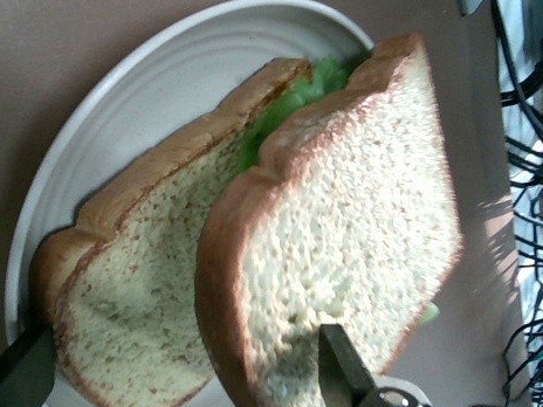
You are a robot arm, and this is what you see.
**Vertically, in the gripper's view, how far is the brown wholegrain bread slice located at (336, 232) from the jaws' center line? A rough figure will do.**
4 centimeters up

**Right or left: which way to slide the gripper toward the brown wholegrain bread slice located at (336, 232)?**
Right

**Need depth of the brown wholegrain bread slice located at (336, 232) from the camera. A rough figure will do.**
About 16 centimeters

